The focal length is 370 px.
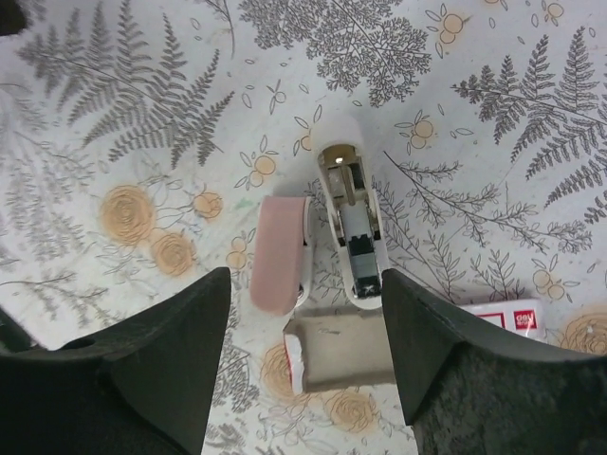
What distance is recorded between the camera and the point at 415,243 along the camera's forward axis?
21.3 cm

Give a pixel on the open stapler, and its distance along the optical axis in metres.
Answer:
(352,227), 0.200 metres

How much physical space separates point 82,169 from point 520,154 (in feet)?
0.886

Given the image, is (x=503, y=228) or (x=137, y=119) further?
(x=137, y=119)

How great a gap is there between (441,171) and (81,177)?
0.755 ft

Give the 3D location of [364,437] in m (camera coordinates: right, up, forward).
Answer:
(0.035, -0.124, 0.222)

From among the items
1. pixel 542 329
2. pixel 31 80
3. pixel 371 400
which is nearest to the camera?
pixel 542 329

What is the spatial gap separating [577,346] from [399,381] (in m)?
0.144

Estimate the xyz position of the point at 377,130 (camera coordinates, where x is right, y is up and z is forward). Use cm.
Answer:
(4.1, 5.8, 21.4)

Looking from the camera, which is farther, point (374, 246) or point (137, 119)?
point (137, 119)

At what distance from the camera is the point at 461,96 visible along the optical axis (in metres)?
0.206

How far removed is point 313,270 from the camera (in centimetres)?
22.3

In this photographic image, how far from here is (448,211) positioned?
209mm

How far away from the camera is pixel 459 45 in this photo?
0.205m

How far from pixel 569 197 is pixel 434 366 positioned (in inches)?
6.56

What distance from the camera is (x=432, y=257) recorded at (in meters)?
0.212

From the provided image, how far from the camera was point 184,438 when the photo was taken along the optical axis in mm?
95

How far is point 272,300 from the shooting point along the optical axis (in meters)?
0.177
